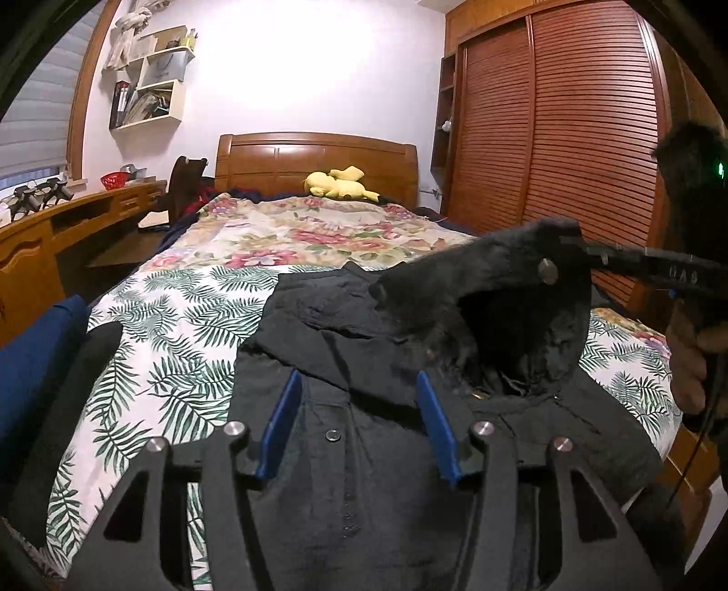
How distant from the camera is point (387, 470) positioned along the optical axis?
20.9cm

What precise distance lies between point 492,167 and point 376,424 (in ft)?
5.01

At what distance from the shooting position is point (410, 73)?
165.9 centimetres

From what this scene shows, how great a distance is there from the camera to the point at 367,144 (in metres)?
1.84

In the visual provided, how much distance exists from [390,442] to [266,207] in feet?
4.91

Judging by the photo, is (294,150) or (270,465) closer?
(270,465)

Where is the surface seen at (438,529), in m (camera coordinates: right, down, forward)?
(0.059, 0.174, 0.155)

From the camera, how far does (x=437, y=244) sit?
1.04 metres

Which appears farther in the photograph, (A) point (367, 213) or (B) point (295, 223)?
(A) point (367, 213)

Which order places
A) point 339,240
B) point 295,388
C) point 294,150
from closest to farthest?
1. point 295,388
2. point 339,240
3. point 294,150

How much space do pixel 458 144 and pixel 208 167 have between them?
176.0 centimetres

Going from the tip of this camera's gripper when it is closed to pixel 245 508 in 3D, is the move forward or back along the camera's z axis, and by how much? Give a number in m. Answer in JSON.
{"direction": "back", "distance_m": 0.082}

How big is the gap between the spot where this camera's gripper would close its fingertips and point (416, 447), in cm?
15.5

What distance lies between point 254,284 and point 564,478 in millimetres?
626

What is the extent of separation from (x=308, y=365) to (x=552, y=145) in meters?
1.28

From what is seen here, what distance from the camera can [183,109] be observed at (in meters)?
1.36

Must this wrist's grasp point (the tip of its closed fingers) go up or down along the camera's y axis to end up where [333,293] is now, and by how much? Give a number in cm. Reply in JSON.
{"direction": "up", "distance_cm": 5.2}

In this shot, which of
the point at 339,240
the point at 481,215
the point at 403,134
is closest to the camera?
the point at 339,240

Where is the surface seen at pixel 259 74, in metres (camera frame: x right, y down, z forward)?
(-0.744, -1.652, 1.420)

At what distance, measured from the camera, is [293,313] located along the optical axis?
0.45 meters

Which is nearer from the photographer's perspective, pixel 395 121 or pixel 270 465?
pixel 270 465

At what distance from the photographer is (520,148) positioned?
1.06 meters

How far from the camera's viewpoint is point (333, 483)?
19.2 centimetres

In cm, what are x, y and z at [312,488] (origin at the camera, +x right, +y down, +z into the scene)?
(-3.9, 14.8, 18.4)

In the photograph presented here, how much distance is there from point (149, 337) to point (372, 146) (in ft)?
6.49

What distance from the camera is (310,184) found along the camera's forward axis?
5.367 ft

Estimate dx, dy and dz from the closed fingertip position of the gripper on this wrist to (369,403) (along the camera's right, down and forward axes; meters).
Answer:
(0.008, 0.077, 0.165)
